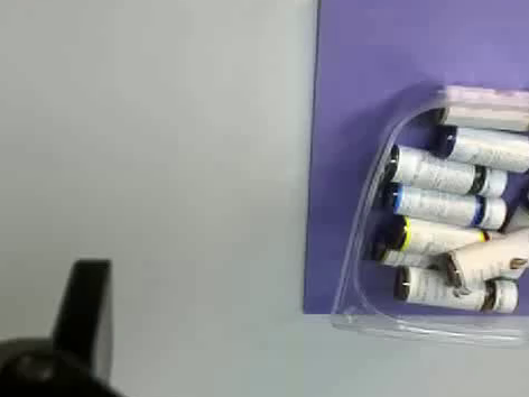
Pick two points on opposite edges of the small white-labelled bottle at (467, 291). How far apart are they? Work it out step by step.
Real size ≈ 8.2 cm
Edges: (395, 283), (516, 298)
Apparent size = √((516 - 395)² + (298 - 283)²) = 122 px
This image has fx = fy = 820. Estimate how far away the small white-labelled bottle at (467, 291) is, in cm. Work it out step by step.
Distance = focal length × real size / apparent size = 820 × 8.2 / 122 = 55.1 cm
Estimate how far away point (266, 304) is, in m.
0.628
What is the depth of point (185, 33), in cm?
50.6
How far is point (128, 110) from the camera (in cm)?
54.0
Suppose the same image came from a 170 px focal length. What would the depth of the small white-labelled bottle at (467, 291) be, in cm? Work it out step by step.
Distance = focal length × real size / apparent size = 170 × 8.2 / 122 = 11.4 cm
